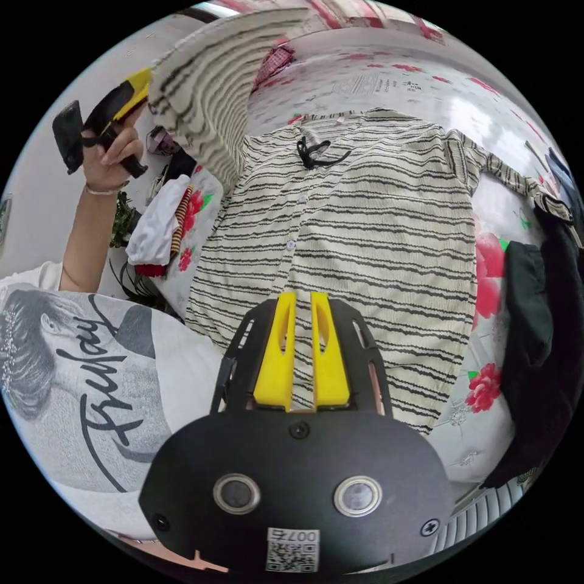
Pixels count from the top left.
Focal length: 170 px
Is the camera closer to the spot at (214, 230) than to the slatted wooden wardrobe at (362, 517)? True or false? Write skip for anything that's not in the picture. skip
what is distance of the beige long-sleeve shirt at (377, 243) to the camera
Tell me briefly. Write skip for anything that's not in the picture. Looks like 26.2 cm.
